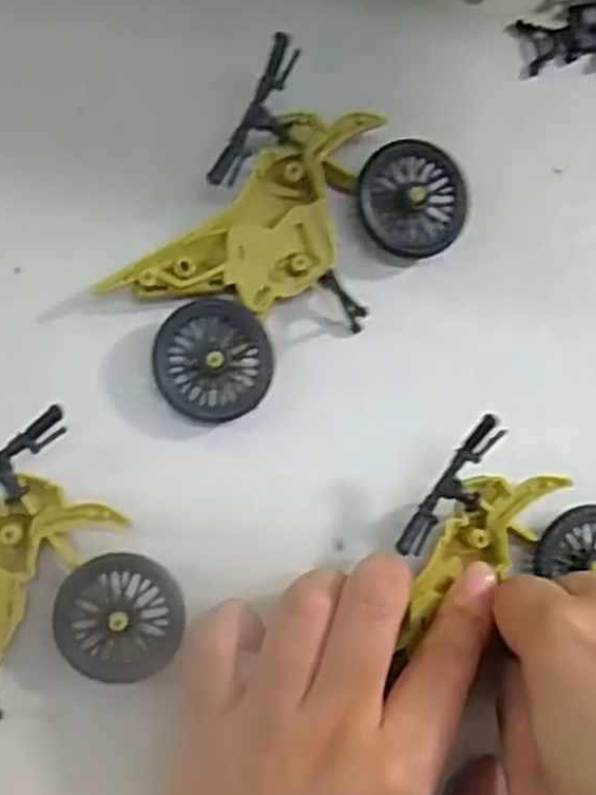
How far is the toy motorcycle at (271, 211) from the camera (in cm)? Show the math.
Edges: (381, 115), (168, 405)
True size: about 11.4 cm
Size in the image = sqrt((381 - 168)^2 + (405 - 115)^2) = 360 px
Focal length: about 840 px
Depth = focal length * true size / size in the image = 840 * 11.4 / 360 = 26.6 cm
